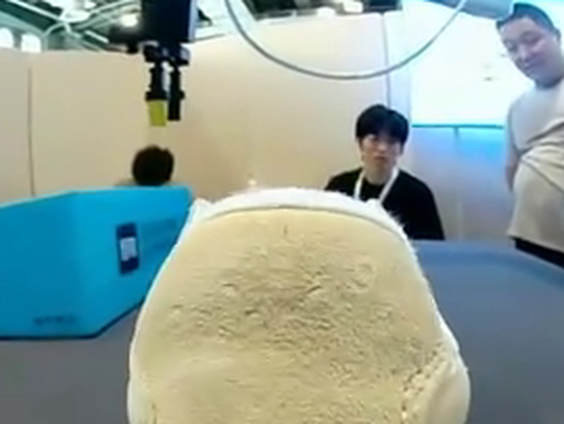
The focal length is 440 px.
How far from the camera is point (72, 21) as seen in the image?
480.7cm

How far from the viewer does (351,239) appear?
0.07 m

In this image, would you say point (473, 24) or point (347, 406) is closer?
point (347, 406)

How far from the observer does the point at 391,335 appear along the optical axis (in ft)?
0.20

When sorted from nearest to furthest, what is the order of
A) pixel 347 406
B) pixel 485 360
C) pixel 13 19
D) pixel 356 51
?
pixel 347 406, pixel 485 360, pixel 356 51, pixel 13 19

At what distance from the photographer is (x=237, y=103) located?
8.315 ft

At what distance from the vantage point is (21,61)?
2.12m

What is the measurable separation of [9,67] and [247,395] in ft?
8.63

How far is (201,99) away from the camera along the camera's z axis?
2.63m

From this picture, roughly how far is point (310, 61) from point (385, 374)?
2487 millimetres

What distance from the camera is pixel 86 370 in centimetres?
30.4

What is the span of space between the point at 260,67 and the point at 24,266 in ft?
7.50

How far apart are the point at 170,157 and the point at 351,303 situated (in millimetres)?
2065

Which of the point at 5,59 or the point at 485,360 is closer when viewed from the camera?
the point at 485,360

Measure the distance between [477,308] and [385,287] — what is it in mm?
420

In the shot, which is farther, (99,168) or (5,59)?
(99,168)

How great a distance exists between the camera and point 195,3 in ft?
1.77

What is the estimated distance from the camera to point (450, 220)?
192.1cm

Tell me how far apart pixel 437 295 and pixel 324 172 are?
6.140 ft

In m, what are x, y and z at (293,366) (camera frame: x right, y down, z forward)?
(0.002, 0.022, 0.060)

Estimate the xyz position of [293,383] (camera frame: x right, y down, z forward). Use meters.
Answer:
(0.002, 0.024, 0.059)

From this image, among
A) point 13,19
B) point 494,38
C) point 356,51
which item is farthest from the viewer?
point 13,19

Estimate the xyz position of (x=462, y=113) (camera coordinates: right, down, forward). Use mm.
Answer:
(786, -480, 1847)
